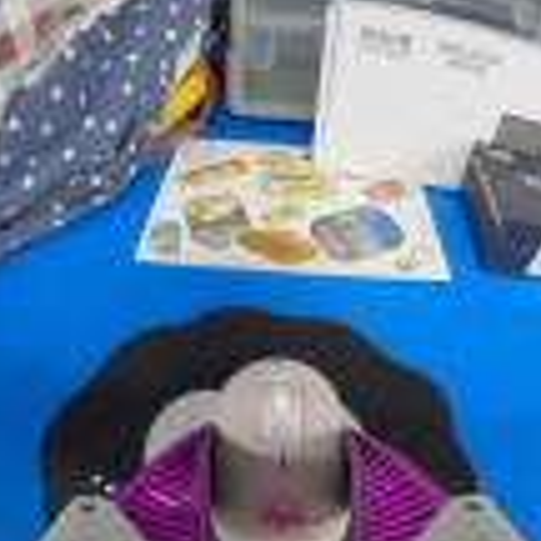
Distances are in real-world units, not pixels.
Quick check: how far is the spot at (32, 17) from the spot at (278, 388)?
0.270 meters
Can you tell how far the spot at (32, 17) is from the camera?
0.219 meters
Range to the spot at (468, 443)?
0.205 meters
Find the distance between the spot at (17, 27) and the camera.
0.213 meters
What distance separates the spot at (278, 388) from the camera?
0.138 meters
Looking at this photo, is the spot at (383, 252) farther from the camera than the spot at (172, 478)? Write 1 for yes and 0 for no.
1
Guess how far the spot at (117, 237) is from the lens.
0.298 meters
